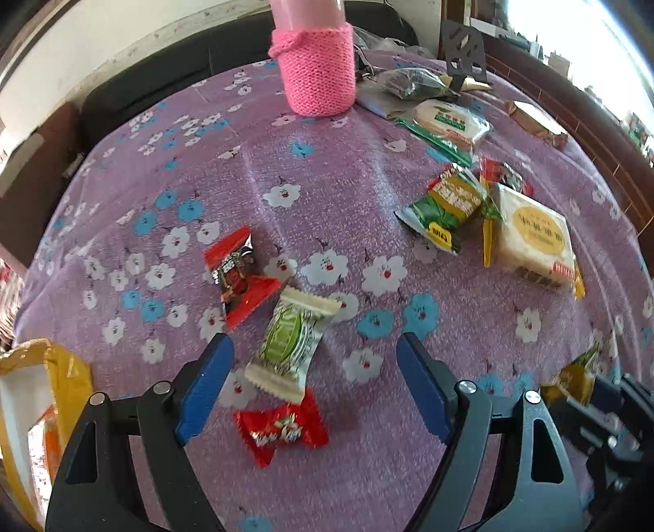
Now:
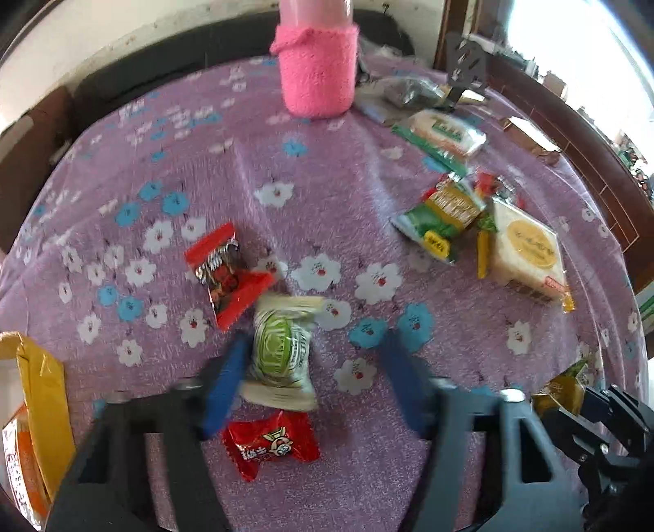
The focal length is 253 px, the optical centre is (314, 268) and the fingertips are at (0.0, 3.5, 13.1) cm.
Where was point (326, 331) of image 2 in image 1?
[334, 323]
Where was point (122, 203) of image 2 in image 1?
[139, 213]
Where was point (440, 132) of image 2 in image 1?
[444, 122]
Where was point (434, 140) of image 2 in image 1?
[437, 130]
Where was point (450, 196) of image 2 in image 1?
[453, 186]
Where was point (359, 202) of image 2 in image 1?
[364, 198]
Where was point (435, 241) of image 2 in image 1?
[439, 231]
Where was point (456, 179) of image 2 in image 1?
[460, 168]
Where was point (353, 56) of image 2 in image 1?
[350, 53]
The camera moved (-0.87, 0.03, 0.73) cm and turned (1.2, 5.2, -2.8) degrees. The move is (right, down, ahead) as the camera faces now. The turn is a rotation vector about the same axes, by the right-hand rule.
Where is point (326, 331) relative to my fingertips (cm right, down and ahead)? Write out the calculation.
In image 1: (334, 323)
Lens distortion: small
Without the rotation = (334, 323) rotated by (-1.2, -5.2, 2.8) degrees = (308, 329)
Shift in x = 308 − 326 = -18 px
Pixels from centre = 308 − 314 = -6 px
Depth = (focal length × move right − pixels from centre × move ahead) / shift = (253 × (-0.87) − (-6) × 0.73) / (-18) = (-220.11 − (-4.38)) / (-18) = -215.73 / (-18) = 12.0 cm
Right of the camera = (x − centre x) × depth / focal length = (326 − 314) × 12.0 / 253 = 0.6 cm
Down from the camera = (y − centre y) × depth / focal length = (331 − 268) × 12.0 / 253 = 3.0 cm
From the fingertips = (right, down, depth) − fingertips = (0.6, 3.0, 12.0) − (0.0, 3.5, 13.1) = (0.6, -0.5, -1.1) cm
Would closing now pinch that exact spot? yes
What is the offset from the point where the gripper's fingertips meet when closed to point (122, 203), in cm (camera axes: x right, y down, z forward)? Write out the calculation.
In image 1: (139, 213)
Lens distortion: too large to triangulate
Depth ≈ 14.7 cm
Right of the camera ≈ -14.7 cm
Down from the camera ≈ -5.0 cm
From the fingertips = (right, down, depth) − fingertips = (-14.7, -5.0, 14.7) − (0.0, 3.5, 13.1) = (-14.7, -8.5, 1.6) cm
Would closing now pinch that exact spot? no
